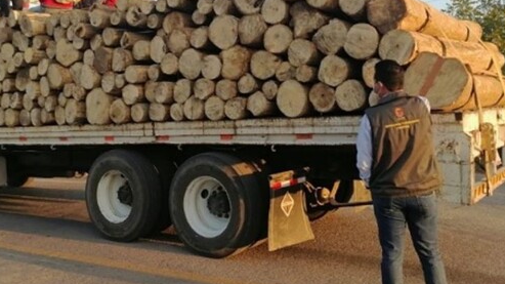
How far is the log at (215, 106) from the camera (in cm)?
619.1
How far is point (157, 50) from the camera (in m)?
6.70
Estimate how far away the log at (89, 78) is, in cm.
727.3
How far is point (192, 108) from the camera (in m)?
6.37
